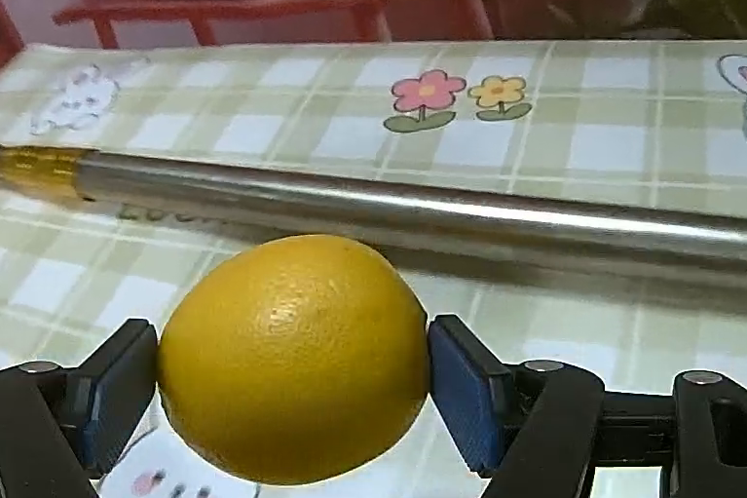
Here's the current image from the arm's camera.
- Determine whether the large lemon is narrower than 100 mm. Yes or no?
- Yes.
- Camera-to-large lemon range?
- 120 mm.
